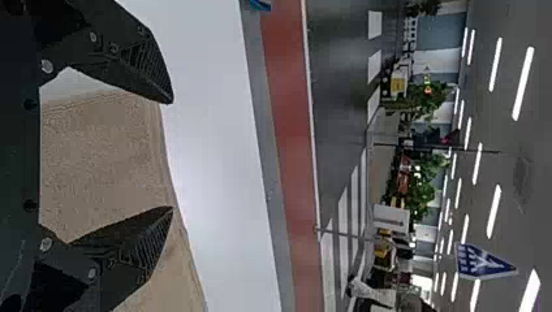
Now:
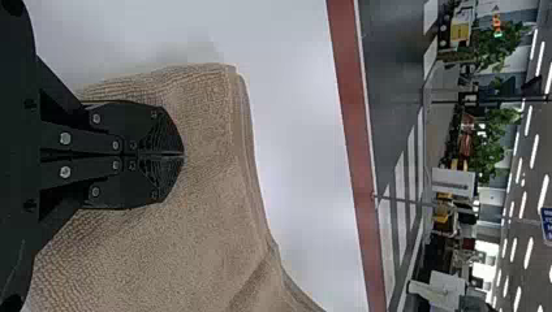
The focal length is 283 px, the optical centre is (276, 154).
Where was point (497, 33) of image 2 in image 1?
[427, 89]
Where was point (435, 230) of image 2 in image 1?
[375, 265]
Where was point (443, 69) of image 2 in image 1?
[384, 115]
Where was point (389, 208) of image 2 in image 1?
[332, 242]
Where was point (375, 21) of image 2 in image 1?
[324, 68]
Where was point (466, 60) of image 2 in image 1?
[403, 109]
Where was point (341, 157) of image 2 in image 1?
[257, 191]
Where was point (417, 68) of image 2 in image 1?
[361, 112]
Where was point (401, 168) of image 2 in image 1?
[344, 203]
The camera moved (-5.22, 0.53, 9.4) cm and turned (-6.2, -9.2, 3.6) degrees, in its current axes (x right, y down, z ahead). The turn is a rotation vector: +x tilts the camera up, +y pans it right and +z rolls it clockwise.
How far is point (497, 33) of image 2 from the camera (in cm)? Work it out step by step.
In image 1: (427, 89)
Lens distortion: small
Corrected for the turn = (427, 89) rotated by (6.2, 9.2, -3.6) degrees = (492, 34)
Shift in x = 492 - 497 = -5 px, too small to triangulate
Depth ≈ 720.7 cm
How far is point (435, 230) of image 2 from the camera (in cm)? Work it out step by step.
In image 1: (375, 265)
Lens distortion: small
Corrected for the turn = (375, 265) rotated by (6.2, 9.2, -3.6) degrees = (431, 230)
Shift in x = 431 - 435 = -4 px, too small to triangulate
Depth ≈ 804.5 cm
